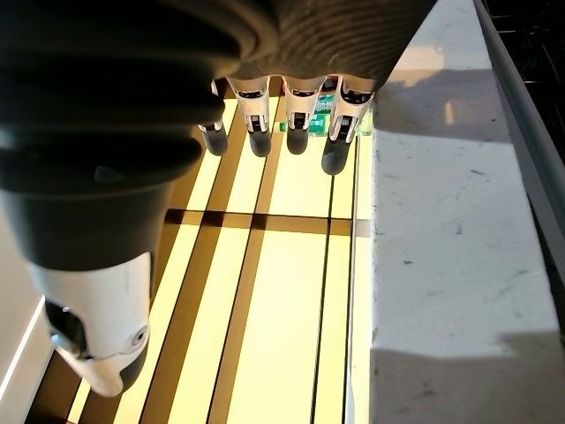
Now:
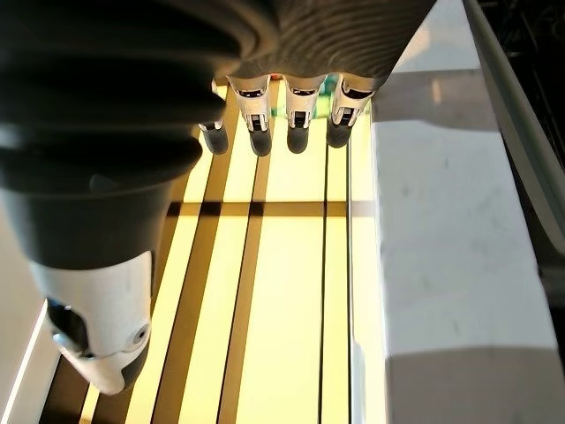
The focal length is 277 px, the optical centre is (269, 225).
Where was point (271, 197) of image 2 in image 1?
[274, 211]
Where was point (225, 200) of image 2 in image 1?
[228, 210]
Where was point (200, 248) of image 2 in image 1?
[200, 257]
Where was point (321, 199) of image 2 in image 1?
[325, 215]
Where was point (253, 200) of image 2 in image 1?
[256, 212]
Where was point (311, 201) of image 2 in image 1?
[314, 217]
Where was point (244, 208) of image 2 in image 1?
[247, 219]
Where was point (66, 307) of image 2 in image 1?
on the gripper
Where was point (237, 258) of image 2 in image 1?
[236, 269]
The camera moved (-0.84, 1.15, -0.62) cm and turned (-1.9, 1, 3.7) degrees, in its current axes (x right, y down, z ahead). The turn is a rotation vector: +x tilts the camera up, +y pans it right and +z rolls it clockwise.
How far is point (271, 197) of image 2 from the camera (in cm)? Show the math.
Match in image 1: (274, 211)
Lens distortion: small
With the camera's turn undone = (274, 211) rotated by (1.9, -1, -3.7) degrees = (268, 202)
Shift in y = 202 - 197 = 5 px, too small to triangulate
Estimated depth ≈ 88.6 cm
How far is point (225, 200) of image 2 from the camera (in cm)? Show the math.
Match in image 1: (228, 210)
Lens distortion: small
With the camera's turn undone = (228, 210) rotated by (1.9, -1, -3.7) degrees = (222, 204)
Shift in y = 204 - 200 = 4 px, too small to triangulate
Estimated depth ≈ 91.5 cm
